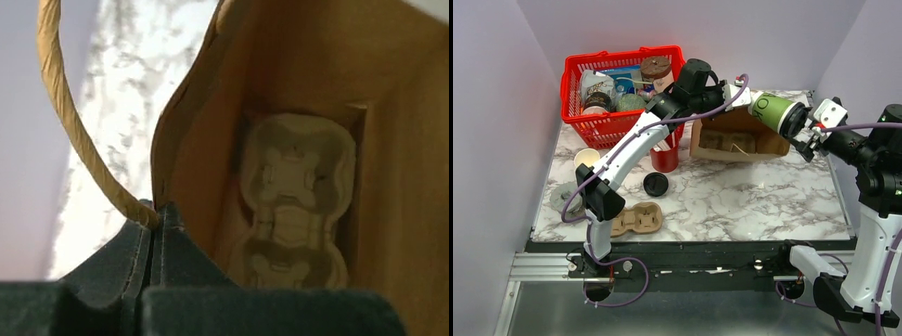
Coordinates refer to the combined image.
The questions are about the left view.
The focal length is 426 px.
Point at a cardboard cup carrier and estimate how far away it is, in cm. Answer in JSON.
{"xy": [293, 203], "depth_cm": 29.7}
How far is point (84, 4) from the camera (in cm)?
69.4
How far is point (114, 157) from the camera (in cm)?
61.2
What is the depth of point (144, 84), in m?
0.619
